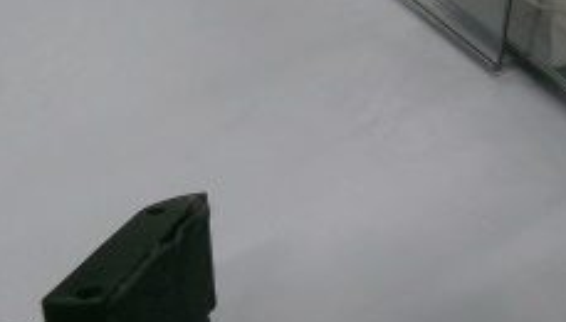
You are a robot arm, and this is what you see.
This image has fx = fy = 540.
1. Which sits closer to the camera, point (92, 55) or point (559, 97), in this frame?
point (559, 97)
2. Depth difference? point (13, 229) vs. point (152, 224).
7.5cm
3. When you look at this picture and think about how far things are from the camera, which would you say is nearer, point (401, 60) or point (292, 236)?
point (292, 236)
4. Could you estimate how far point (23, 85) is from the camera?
20.7cm
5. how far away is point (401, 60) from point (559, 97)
5.3cm
